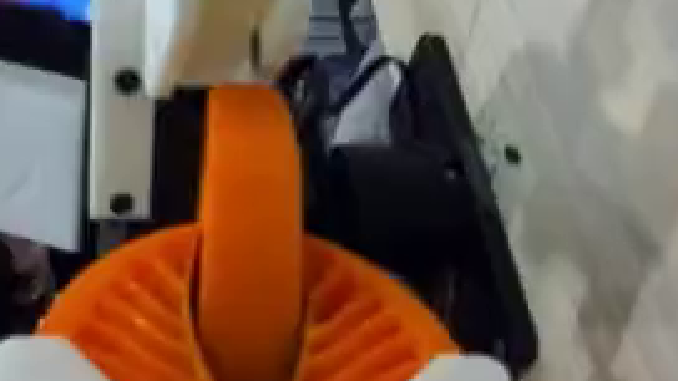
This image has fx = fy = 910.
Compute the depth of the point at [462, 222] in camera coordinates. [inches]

18.2

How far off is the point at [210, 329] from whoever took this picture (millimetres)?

172

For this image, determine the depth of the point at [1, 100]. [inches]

11.6

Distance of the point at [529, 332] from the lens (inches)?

16.5

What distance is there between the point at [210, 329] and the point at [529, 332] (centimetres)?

27.3

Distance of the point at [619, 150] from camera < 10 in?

No.

